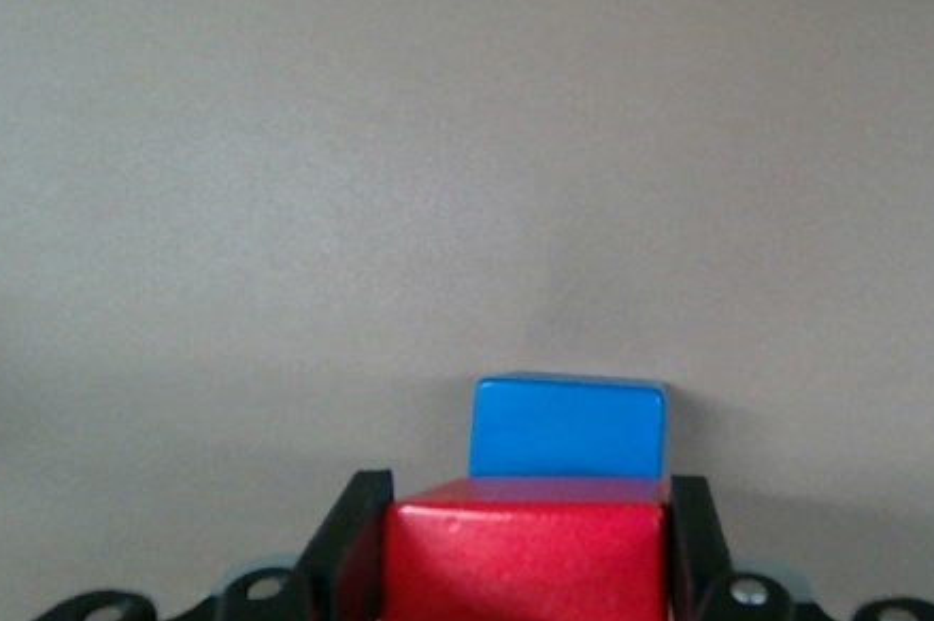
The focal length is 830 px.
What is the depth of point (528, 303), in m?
0.26
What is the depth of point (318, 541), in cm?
13.1
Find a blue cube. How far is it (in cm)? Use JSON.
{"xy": [569, 426], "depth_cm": 20.5}
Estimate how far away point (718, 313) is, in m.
0.26
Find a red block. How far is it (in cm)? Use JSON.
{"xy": [520, 602], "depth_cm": 14.5}
